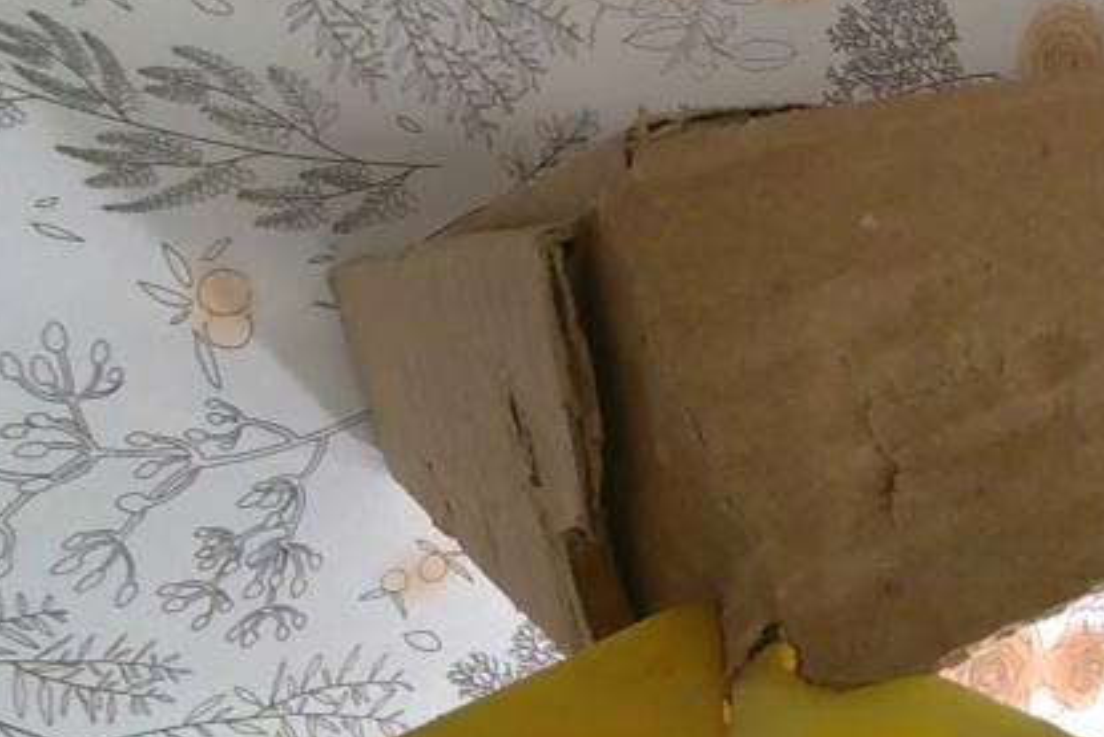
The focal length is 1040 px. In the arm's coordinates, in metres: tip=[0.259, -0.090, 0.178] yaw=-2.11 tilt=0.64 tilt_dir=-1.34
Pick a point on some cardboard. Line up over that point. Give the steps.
Cardboard: pixel (876, 379)
Spot straight below the gripper: (619, 583)
Offset right in the image ≈ 0.014 m
Offset up in the image ≈ 0.025 m
Image right, in the arm's axes = (cos(yaw), sin(yaw)) = (cos(-2.11), sin(-2.11)) = (-0.513, -0.858)
Image up, in the arm's axes = (-sin(yaw), cos(yaw)) = (0.858, -0.513)
Move = offset right × image right + offset up × image up = 0.014 × (-0.513, -0.858) + 0.025 × (0.858, -0.513) = (0.014, -0.025) m
Target = tip + move = (0.259, -0.090) + (0.014, -0.025) = (0.273, -0.115) m
Distance to move = √(0.014² + (-0.025)²) = 0.029 m
Lined up to begin with (within 0.02 m)? 0.029 ≥ 0.02, so no
